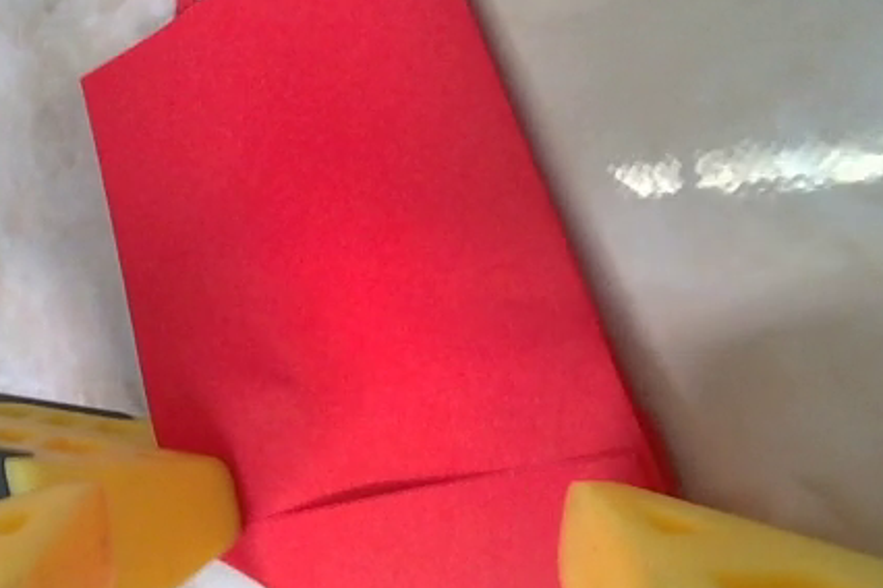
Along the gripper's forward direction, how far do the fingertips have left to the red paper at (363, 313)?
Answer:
40 millimeters
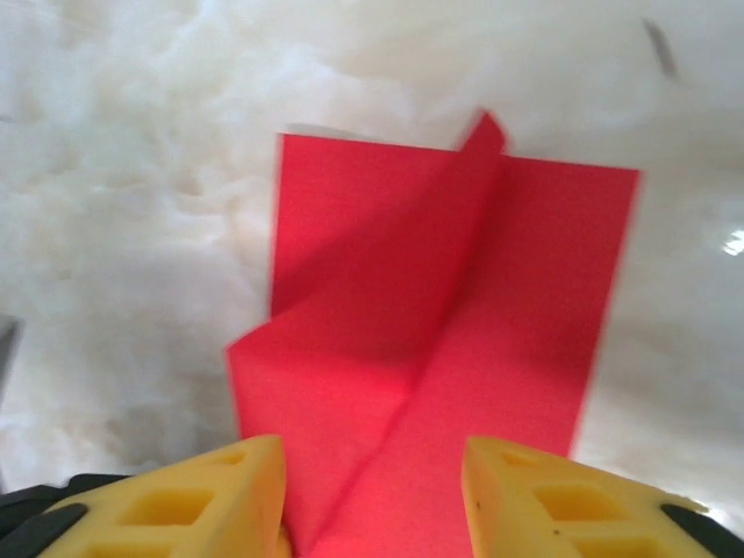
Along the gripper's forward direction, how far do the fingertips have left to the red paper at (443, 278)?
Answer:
35 millimeters
